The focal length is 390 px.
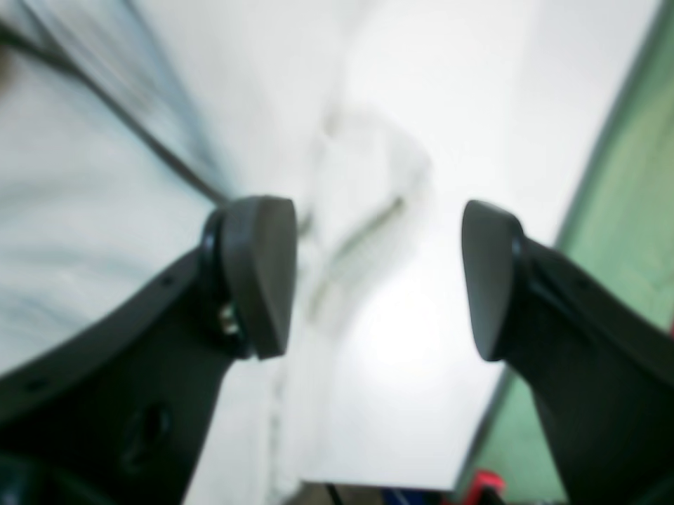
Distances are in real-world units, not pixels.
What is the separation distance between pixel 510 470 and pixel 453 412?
0.230 feet

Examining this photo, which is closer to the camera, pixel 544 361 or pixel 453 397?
pixel 544 361

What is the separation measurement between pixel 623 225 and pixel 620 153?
0.189 feet

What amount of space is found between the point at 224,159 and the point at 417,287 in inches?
5.23

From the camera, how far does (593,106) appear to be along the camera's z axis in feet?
0.808

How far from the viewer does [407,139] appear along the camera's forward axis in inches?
8.45

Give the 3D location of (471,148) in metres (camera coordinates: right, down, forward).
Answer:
(0.082, -0.064, 0.227)

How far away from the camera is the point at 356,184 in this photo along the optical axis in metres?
0.213

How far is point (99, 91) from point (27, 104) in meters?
0.026

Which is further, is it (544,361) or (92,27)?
(92,27)

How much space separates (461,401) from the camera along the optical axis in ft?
0.888

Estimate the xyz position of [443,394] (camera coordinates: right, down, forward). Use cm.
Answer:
(7.5, 10.0, 26.3)

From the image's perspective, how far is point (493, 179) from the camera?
0.237 meters

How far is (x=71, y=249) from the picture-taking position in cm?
18.5

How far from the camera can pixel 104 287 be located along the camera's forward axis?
7.55 inches

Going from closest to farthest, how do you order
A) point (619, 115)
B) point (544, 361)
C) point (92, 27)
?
1. point (544, 361)
2. point (92, 27)
3. point (619, 115)

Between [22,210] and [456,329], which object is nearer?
[22,210]

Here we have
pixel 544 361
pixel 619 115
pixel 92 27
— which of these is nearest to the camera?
pixel 544 361

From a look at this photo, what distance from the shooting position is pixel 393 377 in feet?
0.811

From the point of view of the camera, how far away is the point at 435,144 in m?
0.221

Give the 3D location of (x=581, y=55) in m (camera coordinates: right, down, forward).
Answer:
(0.159, -0.128, 0.232)

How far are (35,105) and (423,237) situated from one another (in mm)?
194

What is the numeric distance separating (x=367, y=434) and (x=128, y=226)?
18.5cm
